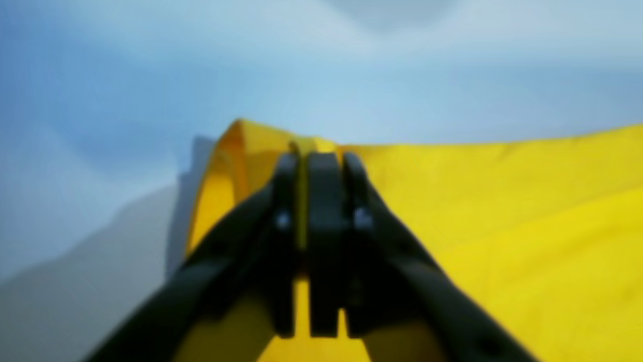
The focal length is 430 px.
what is distance between point [310, 57] and point [133, 17]
a: 142 mm b: 33 mm c: 16 mm d: 68 mm

d

i need the depth for point [100, 111]
a: 156 mm b: 89 mm

a

Does the camera see point [310, 57] at a greater distance than point [91, 189]?
a: No b: Yes

b

Can you tell if point [496, 141] is closer to the camera than point [133, 17]?
a: No b: Yes

a

Depth check: which is nearer the camera, point [358, 145] or point [75, 290]?
a: point [75, 290] b: point [358, 145]

a

